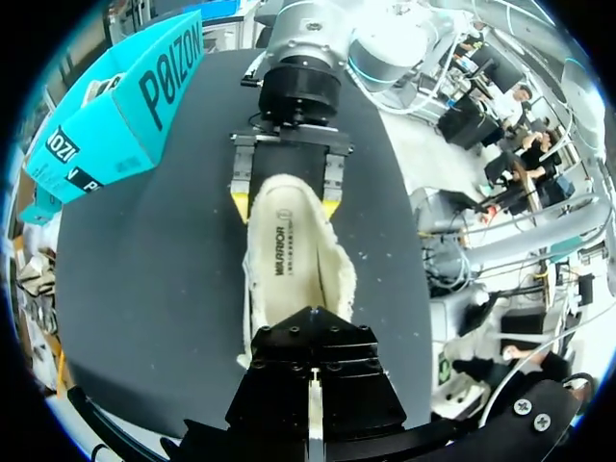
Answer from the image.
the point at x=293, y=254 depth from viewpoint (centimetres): 20.5
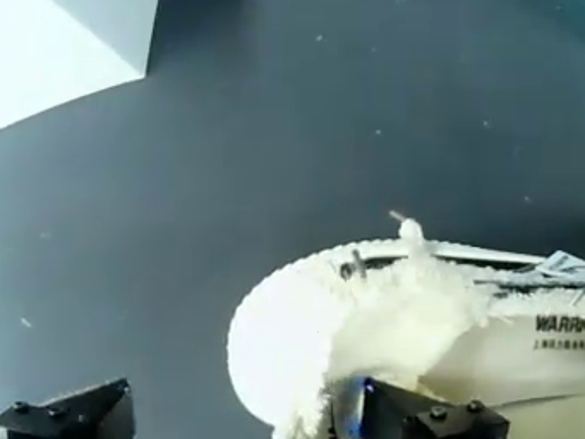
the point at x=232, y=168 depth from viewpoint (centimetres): 22.0
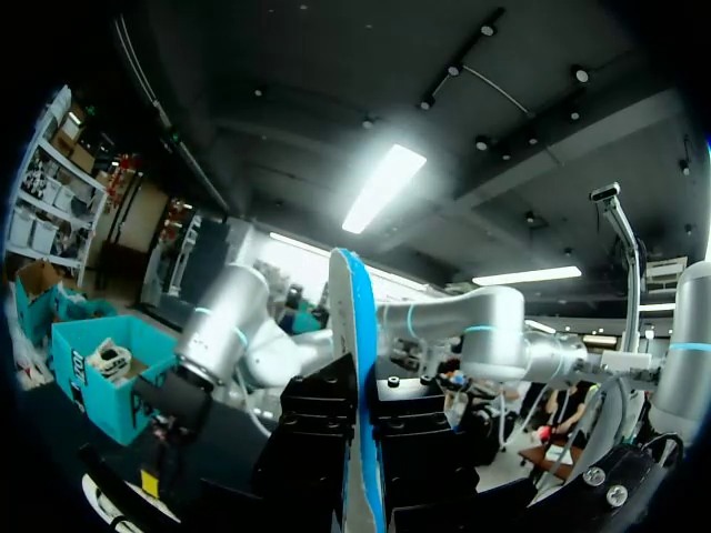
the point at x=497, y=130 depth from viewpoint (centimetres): 149.7
